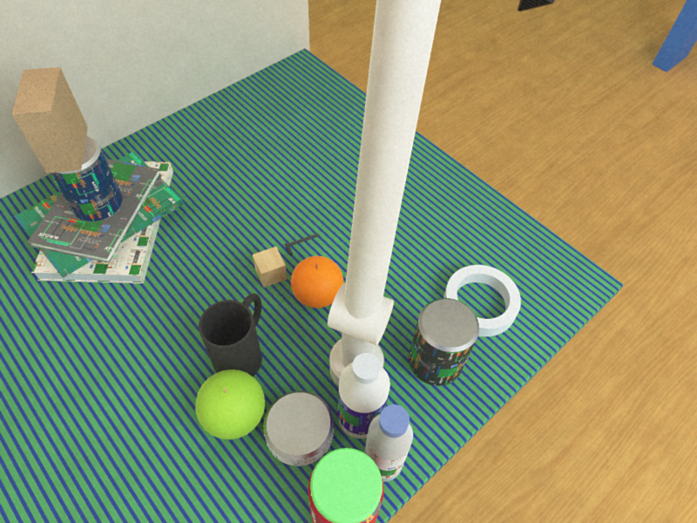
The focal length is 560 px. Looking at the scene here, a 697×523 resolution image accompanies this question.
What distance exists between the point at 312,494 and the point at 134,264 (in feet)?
1.47

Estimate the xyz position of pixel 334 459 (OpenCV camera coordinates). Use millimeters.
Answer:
(-14, 199, 567)

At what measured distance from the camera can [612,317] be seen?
1.59m

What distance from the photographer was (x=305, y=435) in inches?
26.44

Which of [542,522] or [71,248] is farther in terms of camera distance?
[542,522]

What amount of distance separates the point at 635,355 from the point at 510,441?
0.45 metres

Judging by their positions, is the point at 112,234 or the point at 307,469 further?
the point at 112,234

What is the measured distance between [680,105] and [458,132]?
0.88m

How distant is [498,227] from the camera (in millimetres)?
907

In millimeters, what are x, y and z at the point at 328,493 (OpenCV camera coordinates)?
(-19, 226, 549)

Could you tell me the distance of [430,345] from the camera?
66.7cm

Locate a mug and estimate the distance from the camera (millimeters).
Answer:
(231, 329), 751 millimeters

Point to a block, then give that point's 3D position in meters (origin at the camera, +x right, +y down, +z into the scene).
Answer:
(269,267), at (-0.113, 0.008, 0.806)

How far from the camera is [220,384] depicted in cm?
66.3

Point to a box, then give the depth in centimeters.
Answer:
(50, 119), 67.1 centimeters

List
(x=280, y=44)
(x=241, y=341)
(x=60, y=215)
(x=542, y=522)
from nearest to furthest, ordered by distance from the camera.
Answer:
1. (x=241, y=341)
2. (x=60, y=215)
3. (x=280, y=44)
4. (x=542, y=522)

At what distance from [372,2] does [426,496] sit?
6.719ft

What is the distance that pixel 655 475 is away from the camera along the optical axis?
1347mm

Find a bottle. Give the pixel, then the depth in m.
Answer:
(362,394), 0.610 m

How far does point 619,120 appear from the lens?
2071 millimetres

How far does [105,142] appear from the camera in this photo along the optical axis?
981 mm
